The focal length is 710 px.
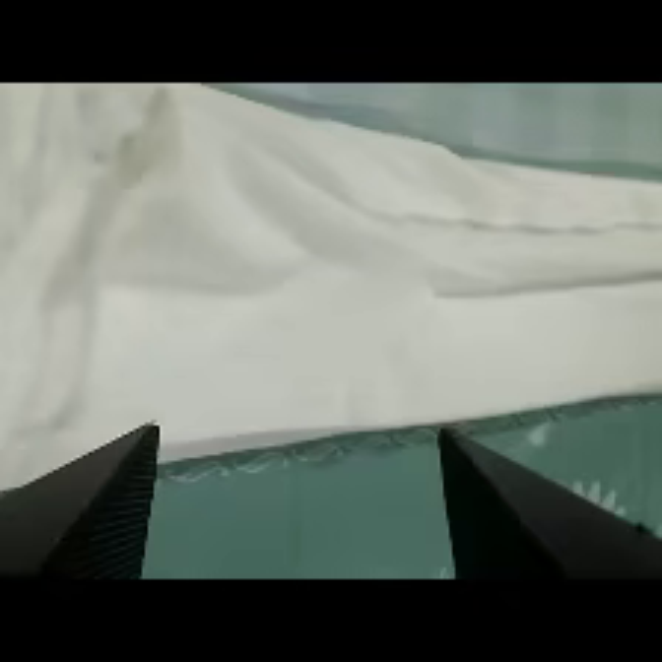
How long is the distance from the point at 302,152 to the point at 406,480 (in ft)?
0.64

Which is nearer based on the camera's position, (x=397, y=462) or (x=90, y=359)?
(x=90, y=359)

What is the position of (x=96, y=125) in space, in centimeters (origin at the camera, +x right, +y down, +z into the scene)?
(-9.4, -9.6, 31.2)

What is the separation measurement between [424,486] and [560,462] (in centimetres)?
12.5

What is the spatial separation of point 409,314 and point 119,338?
0.562ft

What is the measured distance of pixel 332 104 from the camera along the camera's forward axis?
1.243 feet

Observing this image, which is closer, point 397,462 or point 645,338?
point 397,462

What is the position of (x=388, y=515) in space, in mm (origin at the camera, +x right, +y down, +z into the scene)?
(46, 100, 409)

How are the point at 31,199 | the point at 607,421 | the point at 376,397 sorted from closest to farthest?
1. the point at 31,199
2. the point at 376,397
3. the point at 607,421

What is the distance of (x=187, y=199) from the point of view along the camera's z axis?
33.7 cm

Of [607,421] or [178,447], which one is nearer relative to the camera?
[178,447]

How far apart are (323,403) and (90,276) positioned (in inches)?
5.51

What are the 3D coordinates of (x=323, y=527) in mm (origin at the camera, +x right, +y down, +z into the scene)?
(8, 100, 385)

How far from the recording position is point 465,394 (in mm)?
439

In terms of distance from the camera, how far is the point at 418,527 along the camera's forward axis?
422 mm

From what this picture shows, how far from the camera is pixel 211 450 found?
1.141ft

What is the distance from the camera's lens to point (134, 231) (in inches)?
12.73

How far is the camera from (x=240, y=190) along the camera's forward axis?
0.35 m

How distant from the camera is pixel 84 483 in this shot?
9.2 centimetres

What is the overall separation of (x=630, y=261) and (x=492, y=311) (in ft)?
0.49

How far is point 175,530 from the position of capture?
1.112ft

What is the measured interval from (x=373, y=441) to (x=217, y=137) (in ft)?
0.61

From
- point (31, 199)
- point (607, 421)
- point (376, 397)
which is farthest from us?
point (607, 421)
